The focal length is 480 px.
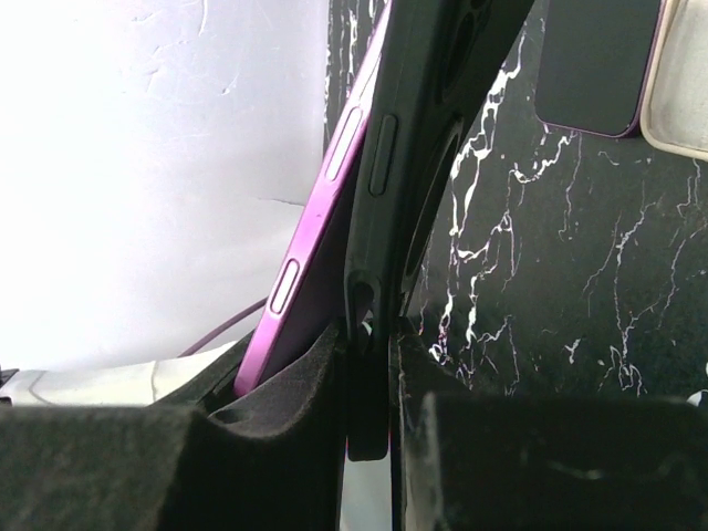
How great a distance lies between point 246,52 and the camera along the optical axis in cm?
61.8

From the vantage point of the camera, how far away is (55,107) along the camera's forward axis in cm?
58.8

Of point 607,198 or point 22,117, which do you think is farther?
point 22,117

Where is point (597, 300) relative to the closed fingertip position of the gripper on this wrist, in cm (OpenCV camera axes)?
(11.7, -0.2, 8.1)

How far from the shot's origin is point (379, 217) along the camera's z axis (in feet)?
0.356

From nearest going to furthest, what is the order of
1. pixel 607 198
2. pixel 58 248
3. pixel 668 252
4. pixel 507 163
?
1. pixel 668 252
2. pixel 607 198
3. pixel 507 163
4. pixel 58 248

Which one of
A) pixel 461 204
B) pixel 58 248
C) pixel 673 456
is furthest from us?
pixel 58 248

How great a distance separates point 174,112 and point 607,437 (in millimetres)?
675

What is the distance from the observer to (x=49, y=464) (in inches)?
1.28

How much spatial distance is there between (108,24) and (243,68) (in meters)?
0.150

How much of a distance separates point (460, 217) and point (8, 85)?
0.535 meters

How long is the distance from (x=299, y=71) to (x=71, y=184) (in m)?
0.321

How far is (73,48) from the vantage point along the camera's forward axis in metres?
0.566

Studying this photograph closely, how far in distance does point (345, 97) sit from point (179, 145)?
0.769 feet

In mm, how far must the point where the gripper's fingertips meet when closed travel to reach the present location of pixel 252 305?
667

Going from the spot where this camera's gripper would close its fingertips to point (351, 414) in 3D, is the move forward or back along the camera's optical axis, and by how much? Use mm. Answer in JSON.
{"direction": "back", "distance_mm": 22}

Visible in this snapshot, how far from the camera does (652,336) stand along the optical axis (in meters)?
0.201

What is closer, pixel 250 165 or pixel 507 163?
pixel 507 163

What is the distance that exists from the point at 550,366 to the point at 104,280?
2.073 ft

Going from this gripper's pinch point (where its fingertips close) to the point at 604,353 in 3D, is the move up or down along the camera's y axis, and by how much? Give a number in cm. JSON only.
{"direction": "down", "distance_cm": 2.5}

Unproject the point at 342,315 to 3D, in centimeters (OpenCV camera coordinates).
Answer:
(-0.3, 1.4, 13.7)

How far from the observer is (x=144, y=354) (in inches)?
30.43

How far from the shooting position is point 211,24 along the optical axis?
1.945 ft

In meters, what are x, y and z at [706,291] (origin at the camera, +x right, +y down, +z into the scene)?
(0.139, 0.010, 0.176)

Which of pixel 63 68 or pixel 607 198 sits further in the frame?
pixel 63 68

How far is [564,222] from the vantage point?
247mm

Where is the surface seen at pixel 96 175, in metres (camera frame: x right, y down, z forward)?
(-0.323, -0.114, 0.634)
